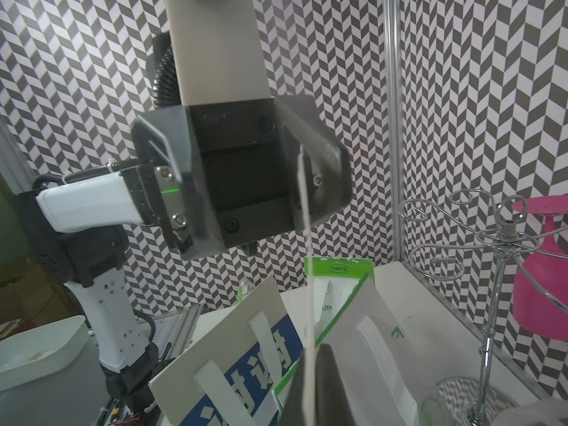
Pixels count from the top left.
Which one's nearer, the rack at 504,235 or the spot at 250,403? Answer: the rack at 504,235
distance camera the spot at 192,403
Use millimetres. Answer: 288 mm
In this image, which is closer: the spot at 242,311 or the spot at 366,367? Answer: the spot at 366,367
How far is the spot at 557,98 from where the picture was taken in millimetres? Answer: 307 mm
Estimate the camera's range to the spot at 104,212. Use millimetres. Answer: 308 mm
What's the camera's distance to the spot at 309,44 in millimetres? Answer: 647 mm
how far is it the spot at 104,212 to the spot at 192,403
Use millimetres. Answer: 242 mm
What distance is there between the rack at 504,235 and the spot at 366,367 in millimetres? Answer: 216 mm
